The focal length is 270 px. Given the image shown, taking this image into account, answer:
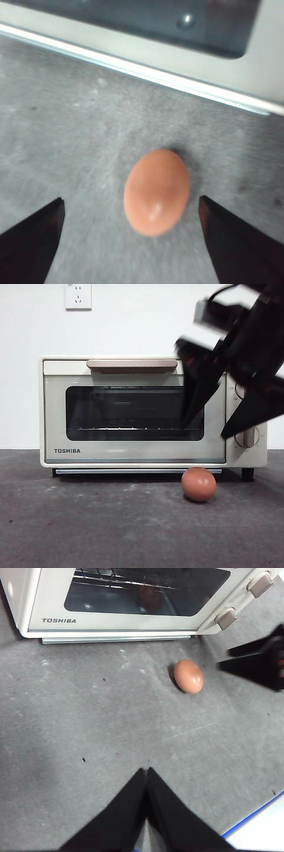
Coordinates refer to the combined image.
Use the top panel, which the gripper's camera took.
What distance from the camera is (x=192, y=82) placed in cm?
19.0

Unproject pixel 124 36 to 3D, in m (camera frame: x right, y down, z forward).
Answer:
(-0.012, -0.069, 0.175)

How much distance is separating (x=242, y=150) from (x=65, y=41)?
0.165 meters

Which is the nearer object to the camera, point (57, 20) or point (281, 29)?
point (281, 29)

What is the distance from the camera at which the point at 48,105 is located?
245 millimetres

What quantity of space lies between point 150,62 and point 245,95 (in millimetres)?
69

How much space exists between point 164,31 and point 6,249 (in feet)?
0.473

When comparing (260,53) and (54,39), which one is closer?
(260,53)

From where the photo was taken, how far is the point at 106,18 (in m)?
0.176

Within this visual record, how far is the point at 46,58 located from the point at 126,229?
18.0cm

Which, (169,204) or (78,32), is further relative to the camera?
(78,32)

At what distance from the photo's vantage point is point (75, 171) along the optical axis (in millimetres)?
222

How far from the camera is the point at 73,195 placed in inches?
8.54

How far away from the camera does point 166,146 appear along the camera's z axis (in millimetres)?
215

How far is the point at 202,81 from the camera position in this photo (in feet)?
0.615

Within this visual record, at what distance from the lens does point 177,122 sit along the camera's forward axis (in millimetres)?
219

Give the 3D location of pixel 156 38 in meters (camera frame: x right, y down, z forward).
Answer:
(0.009, -0.065, 0.166)

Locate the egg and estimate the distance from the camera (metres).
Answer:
[156,192], 0.172 metres
